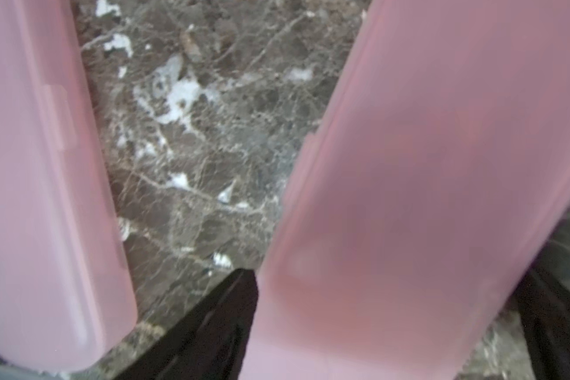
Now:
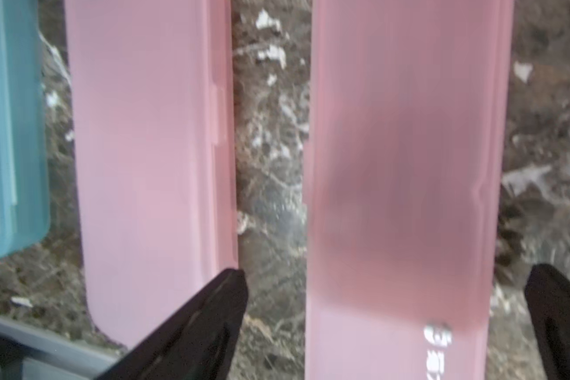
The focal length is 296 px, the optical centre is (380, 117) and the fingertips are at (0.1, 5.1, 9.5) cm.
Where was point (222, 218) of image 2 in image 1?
[95, 227]
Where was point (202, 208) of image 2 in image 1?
[61, 219]
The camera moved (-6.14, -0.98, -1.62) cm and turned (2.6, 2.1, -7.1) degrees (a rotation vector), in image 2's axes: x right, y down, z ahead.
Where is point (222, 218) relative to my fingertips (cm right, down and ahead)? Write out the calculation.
Match in image 1: (95, 227)
Lens distortion: small
Without the rotation = (95, 227) rotated by (-2.6, -2.1, 7.1) degrees = (55, 208)
Shift in x = 55 − 222 = -167 px
Pixels from centre = 55 − 380 = -325 px
Depth = (focal length × move right − pixels from centre × move ahead) ÷ shift = (296 × (-6.14) − (-325) × (-1.62)) ÷ (-167) = (-1817.44 − 526.5) ÷ (-167) = -2343.94 ÷ (-167) = 14.0 cm
Right of the camera ≈ -7.4 cm
Down from the camera ≈ 4.5 cm
From the fingertips = (right, down, depth) − fingertips = (-7.4, 4.5, 14.0) − (0.1, 5.1, 9.5) = (-7.5, -0.6, 4.5) cm
Is that point where the fingertips would close? no
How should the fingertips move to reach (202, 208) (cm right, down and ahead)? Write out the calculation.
Match in image 1: (61, 219)
Lens distortion: small
Without the rotation = (61, 219) rotated by (-2.6, -2.1, 7.1) degrees = (20, 195)
Shift in x = 20 − 202 = -182 px
Pixels from centre = 20 − 380 = -360 px
Depth = (focal length × move right − pixels from centre × move ahead) ÷ shift = (296 × (-6.14) − (-360) × (-1.62)) ÷ (-182) = (-1817.44 − 583.2) ÷ (-182) = -2400.64 ÷ (-182) = 13.2 cm
Right of the camera ≈ -8.0 cm
Down from the camera ≈ 3.8 cm
From the fingertips = (right, down, depth) − fingertips = (-8.0, 3.8, 13.2) − (0.1, 5.1, 9.5) = (-8.1, -1.3, 3.7) cm
Is that point where the fingertips would close? no
